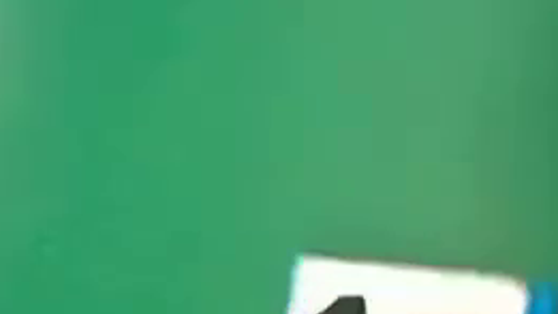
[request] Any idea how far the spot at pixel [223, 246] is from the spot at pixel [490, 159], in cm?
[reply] About 9.7 cm apart.
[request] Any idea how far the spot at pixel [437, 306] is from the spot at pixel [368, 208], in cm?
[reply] About 4.1 cm apart.
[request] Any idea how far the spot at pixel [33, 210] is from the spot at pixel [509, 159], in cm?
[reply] About 18.0 cm apart.
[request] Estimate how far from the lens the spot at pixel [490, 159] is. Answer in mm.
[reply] 223 mm from the camera.
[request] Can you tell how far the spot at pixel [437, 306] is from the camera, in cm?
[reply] Its depth is about 21.2 cm.
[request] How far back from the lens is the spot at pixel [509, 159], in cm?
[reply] Estimated at 22.1 cm.
